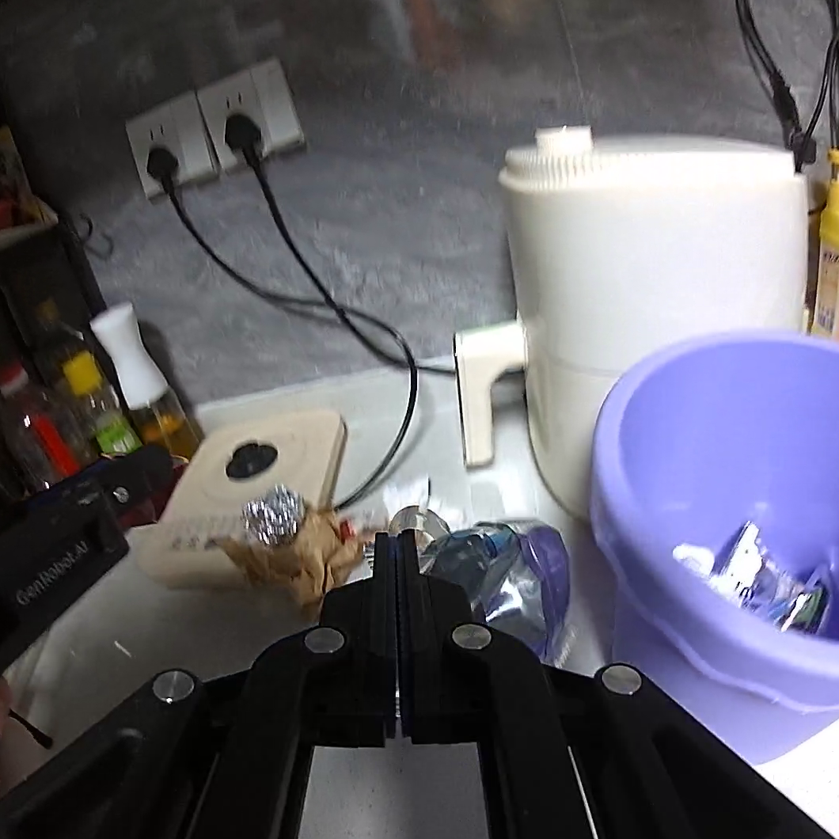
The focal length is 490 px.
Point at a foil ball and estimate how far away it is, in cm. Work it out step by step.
Location: (274, 509)
Endpoints: (245, 534), (305, 502)
Size in the image = √((305 - 245)² + (534 - 502)²) = 68 px
Physical size ≈ 5.1 cm
Distance = focal length · physical size / size in the image = 490 · 5.1 / 68 = 36.8 cm
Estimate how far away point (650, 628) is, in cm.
15.0
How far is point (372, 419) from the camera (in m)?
0.534
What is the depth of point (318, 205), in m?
0.428
